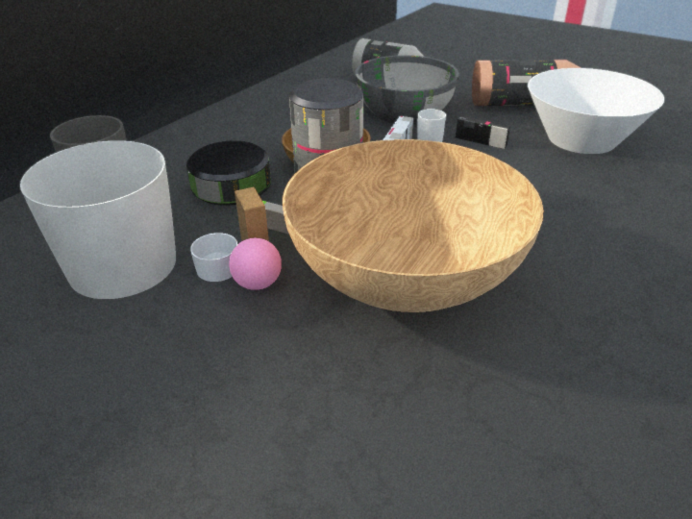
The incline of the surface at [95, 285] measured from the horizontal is 84°.
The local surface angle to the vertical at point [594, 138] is 30°.
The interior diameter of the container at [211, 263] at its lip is 3.8 cm.
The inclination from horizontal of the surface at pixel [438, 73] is 77°.
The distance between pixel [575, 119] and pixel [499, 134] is 8.5 cm.
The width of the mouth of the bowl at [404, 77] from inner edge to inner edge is 12.5 cm.
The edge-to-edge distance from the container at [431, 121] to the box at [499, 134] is 1.8 cm.
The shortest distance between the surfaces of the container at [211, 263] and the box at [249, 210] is 0.9 cm.
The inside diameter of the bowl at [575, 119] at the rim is 14.5 cm.
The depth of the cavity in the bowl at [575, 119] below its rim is 5.8 cm.
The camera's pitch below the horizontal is 37°.
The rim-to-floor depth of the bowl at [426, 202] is 7.4 cm.
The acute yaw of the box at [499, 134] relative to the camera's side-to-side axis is 30°.
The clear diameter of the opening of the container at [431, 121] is 3.0 cm.
